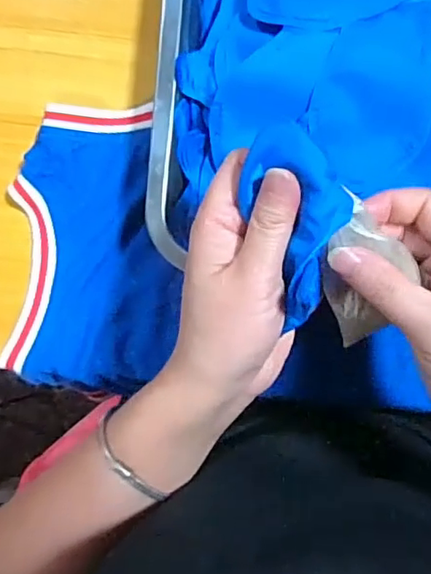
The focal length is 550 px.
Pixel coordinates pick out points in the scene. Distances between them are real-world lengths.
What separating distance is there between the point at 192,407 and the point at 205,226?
0.083 meters

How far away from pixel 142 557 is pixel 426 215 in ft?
0.731

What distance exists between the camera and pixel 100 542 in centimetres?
29.4

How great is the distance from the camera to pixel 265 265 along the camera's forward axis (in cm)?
24.3

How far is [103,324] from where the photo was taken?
0.381 meters

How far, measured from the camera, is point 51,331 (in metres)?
0.386

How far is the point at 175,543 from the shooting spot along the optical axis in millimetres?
302

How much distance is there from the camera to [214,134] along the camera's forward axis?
320mm

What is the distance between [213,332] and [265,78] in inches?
6.11

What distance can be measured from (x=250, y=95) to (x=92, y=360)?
19.8 cm

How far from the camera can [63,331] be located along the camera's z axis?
0.384 meters

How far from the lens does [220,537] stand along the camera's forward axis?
0.304m

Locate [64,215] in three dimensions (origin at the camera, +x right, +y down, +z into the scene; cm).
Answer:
(-9.5, -4.9, 38.1)

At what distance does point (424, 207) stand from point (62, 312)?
246 mm

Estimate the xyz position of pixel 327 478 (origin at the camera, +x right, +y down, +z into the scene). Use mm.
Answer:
(67, 111, 318)

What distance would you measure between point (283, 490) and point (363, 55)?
25.6 cm

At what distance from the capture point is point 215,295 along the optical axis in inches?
9.80

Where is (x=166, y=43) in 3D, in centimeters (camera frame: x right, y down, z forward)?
(-2.7, -14.7, 33.1)

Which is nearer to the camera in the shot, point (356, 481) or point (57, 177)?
point (356, 481)
